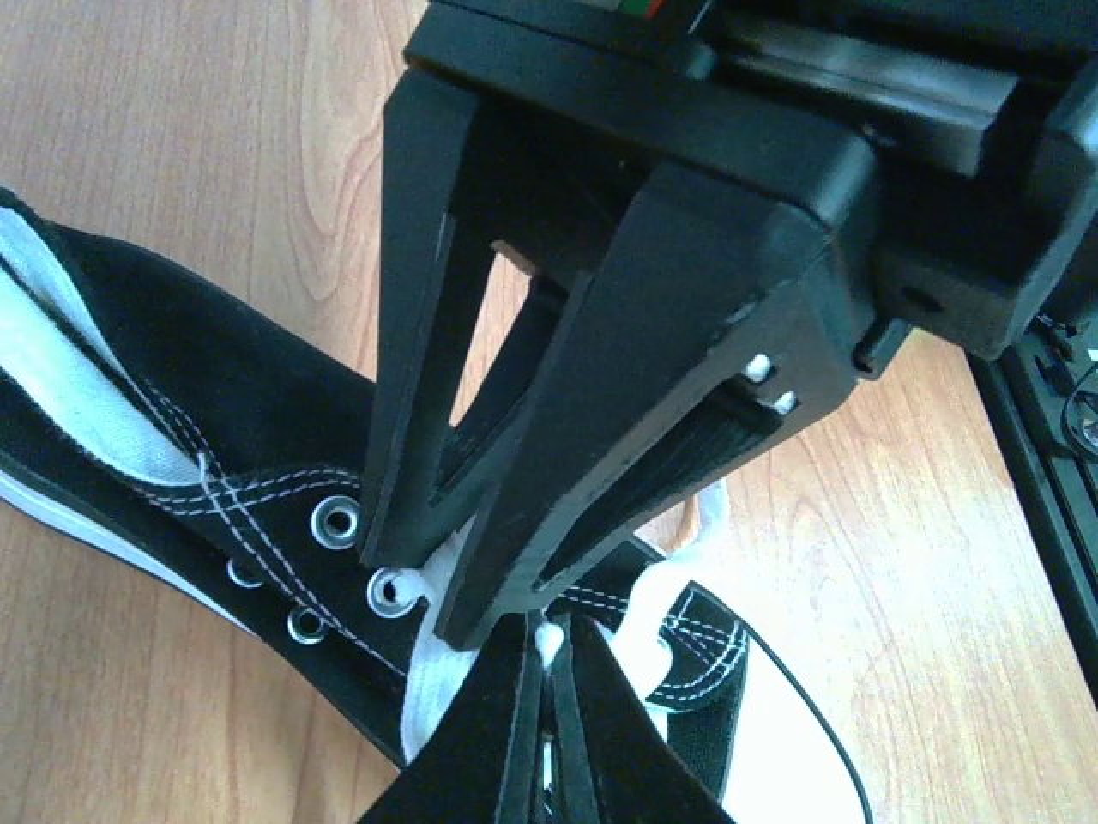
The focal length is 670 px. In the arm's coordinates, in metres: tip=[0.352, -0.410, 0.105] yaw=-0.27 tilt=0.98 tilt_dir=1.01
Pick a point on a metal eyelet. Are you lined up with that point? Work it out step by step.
Metal eyelet: pixel (333, 522)
Where the gripper would land if lowered vertically: (547, 657)
Error right in the image ≈ -0.028 m
Error up in the image ≈ 0.027 m
Image right, in the arm's axes = (cos(yaw), sin(yaw)) = (cos(-0.27), sin(-0.27)) = (0.964, -0.267)
Image up, in the arm's axes = (-sin(yaw), cos(yaw)) = (0.267, 0.964)
Move = error right × image right + error up × image up = -0.028 × (0.964, -0.267) + 0.027 × (0.267, 0.964) = (-0.020, 0.034) m
Goal = tip + move = (0.352, -0.410) + (-0.020, 0.034) = (0.332, -0.376) m
Length of the move = √((-0.020)² + 0.034²) = 0.039 m
Lined up (within 0.02 m)? 0.039 ≥ 0.02, so no
